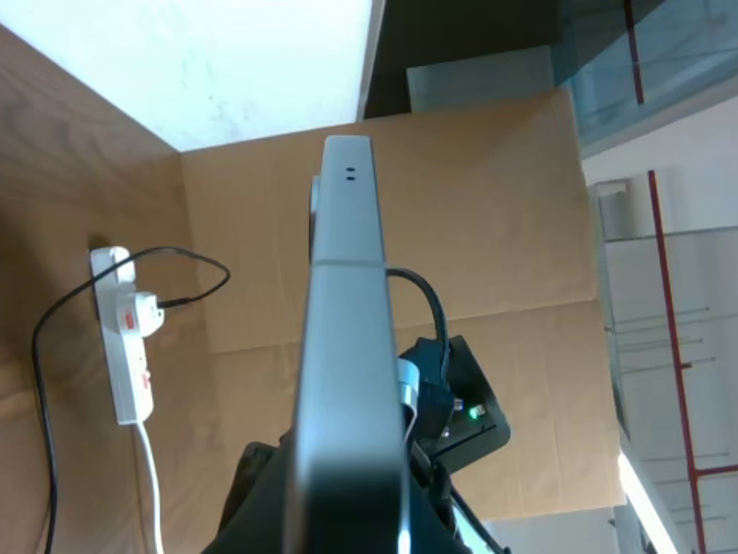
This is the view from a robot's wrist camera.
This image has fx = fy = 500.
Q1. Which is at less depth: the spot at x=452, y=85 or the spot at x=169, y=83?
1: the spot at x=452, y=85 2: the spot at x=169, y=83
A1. 2

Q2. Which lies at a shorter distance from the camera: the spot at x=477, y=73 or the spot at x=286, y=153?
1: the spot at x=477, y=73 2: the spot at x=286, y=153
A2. 2

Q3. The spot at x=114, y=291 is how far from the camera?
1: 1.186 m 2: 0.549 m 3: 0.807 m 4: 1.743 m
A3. 2

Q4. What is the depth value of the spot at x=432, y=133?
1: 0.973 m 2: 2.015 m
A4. 1

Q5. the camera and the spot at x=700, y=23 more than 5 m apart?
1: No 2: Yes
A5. 1

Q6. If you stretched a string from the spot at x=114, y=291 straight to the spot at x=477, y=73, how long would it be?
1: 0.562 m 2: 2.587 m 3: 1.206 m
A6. 2

